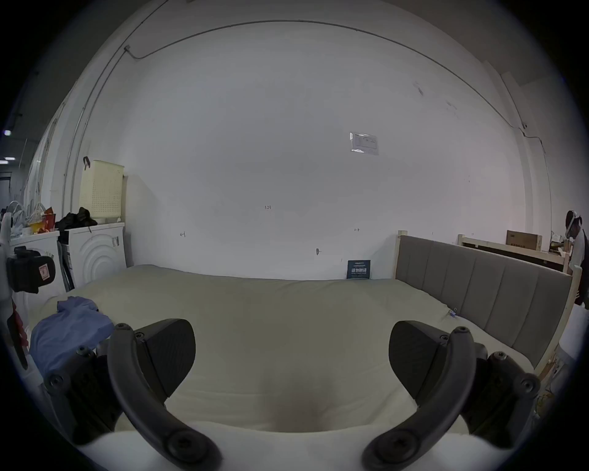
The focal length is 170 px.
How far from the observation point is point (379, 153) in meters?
1.109

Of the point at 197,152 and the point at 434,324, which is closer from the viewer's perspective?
the point at 434,324

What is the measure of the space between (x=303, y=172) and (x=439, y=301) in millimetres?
1094

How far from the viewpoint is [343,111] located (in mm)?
1065

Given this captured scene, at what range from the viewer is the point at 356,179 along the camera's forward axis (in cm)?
112.5

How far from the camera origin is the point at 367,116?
1074 millimetres

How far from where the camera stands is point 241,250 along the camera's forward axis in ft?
3.735

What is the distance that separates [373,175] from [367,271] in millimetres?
695

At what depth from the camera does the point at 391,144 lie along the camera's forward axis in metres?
1.103

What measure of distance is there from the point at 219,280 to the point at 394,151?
1.558 metres

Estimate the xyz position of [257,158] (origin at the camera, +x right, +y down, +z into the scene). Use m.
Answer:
(-0.249, -0.524, 1.086)

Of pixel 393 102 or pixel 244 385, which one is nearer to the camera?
pixel 244 385

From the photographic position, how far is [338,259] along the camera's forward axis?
1172 millimetres

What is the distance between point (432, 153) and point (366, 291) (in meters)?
1.336

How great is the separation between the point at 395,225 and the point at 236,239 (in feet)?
3.765

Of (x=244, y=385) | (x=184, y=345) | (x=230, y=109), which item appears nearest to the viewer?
(x=184, y=345)

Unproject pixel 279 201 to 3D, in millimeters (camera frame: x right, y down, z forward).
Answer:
(-97, -227, 1120)

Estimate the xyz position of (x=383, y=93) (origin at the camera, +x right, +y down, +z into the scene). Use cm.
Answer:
(77.5, -123.4, 104.8)

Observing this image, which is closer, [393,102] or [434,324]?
[434,324]

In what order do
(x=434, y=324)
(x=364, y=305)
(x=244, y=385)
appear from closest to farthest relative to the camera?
(x=244, y=385) < (x=434, y=324) < (x=364, y=305)

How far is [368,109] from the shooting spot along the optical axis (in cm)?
106.6

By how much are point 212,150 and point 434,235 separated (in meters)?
1.902

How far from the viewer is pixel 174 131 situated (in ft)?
3.367
